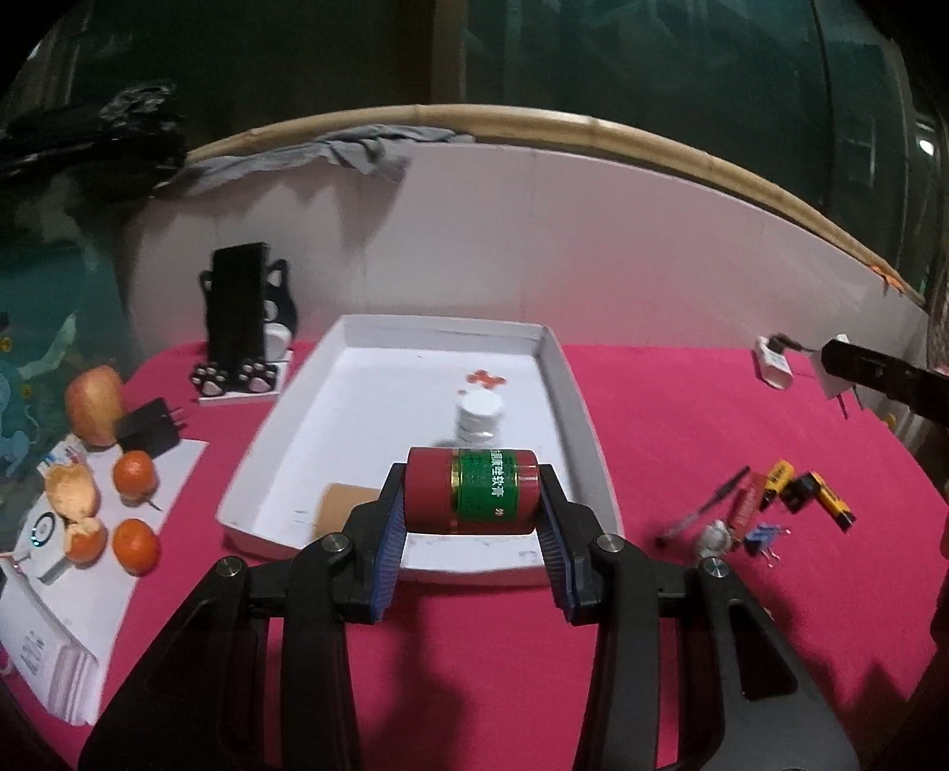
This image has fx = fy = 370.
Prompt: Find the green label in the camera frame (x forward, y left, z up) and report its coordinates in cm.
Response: [10.3, -0.5, -2.4]

